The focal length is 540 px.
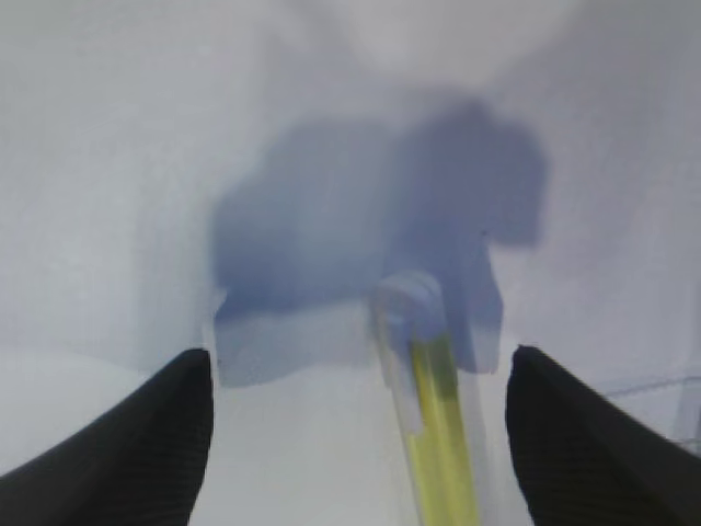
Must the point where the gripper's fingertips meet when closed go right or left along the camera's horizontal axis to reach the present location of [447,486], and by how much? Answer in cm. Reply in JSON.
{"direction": "right", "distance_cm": 2.1}

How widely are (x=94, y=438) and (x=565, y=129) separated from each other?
10.4 cm

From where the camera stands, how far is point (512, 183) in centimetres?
11.7

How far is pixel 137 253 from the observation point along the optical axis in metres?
0.118

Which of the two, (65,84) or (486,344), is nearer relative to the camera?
(65,84)

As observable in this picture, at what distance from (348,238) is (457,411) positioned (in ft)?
0.156

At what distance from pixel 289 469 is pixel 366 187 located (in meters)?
0.076

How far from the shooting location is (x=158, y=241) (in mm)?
117

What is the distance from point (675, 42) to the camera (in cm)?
10.9

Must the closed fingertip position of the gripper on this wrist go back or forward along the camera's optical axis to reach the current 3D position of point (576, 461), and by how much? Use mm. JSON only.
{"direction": "back", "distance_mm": 32}

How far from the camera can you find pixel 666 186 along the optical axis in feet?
0.388

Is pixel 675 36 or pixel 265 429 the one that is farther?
pixel 265 429

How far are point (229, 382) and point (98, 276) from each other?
39mm

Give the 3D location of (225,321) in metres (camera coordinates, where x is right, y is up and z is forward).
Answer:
(-0.029, -0.018, 0.124)

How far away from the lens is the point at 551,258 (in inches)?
4.83

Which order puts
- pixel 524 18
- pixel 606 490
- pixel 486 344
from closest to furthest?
1. pixel 606 490
2. pixel 524 18
3. pixel 486 344

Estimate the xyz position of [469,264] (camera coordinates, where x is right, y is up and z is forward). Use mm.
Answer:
(27, -4, 122)

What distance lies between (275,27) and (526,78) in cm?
5.1

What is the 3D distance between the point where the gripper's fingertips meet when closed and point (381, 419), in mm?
19

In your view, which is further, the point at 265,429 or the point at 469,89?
the point at 265,429

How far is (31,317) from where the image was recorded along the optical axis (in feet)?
0.399

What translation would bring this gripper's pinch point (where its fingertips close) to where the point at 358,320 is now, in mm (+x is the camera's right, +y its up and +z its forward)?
(0, 14, 5)

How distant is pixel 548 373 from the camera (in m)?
0.104

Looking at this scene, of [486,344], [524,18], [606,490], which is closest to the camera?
[606,490]

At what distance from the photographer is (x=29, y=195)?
113 mm

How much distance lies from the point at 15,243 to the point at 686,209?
146 millimetres

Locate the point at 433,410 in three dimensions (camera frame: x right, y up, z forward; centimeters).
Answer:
(1.9, -3.7, 12.2)
